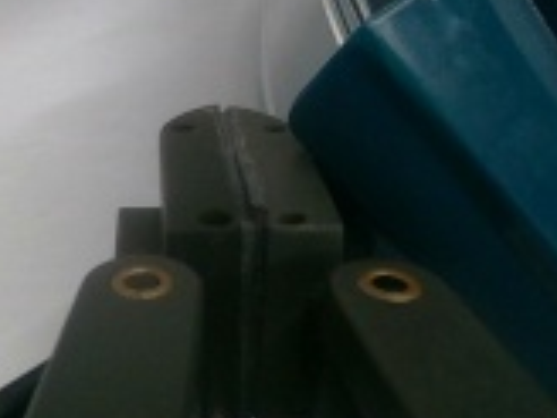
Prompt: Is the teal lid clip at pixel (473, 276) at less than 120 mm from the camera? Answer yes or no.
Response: Yes.

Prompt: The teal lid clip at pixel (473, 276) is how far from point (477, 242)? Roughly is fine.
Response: 4 mm.

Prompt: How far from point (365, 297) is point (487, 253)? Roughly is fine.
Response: 18 mm.

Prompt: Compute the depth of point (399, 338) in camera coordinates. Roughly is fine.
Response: 70 mm.

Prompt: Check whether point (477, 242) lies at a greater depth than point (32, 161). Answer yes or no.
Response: No.

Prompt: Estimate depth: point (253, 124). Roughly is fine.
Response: 109 mm.

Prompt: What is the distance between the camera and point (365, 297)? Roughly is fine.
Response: 76 mm.

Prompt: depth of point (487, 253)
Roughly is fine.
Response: 86 mm.

